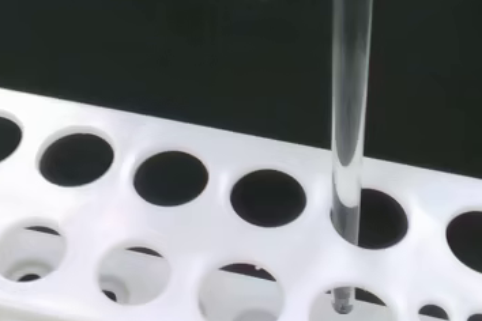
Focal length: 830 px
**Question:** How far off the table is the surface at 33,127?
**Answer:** 0.088 m

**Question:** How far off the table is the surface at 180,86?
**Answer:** 0.000 m

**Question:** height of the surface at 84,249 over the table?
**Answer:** 0.088 m

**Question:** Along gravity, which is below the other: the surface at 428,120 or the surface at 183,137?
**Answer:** the surface at 428,120

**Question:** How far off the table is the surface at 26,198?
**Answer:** 0.088 m

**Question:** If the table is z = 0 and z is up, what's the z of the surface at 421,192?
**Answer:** 0.088 m

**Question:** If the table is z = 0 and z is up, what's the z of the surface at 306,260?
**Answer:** 0.088 m

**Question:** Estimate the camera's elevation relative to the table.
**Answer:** 0.282 m

